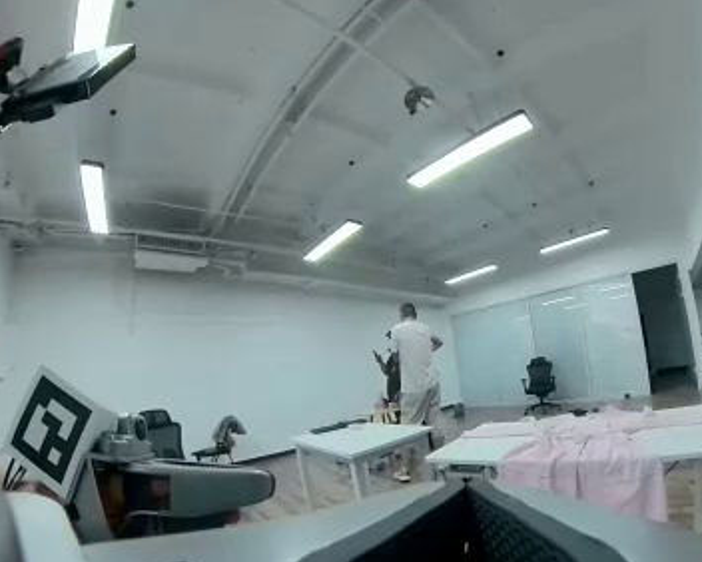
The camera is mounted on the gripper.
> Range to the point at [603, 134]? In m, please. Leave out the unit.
2.44
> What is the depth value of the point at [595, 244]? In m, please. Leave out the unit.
4.22
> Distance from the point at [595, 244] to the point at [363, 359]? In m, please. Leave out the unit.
4.86
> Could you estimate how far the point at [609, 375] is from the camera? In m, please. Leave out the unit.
3.49
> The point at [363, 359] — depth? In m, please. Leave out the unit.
5.58
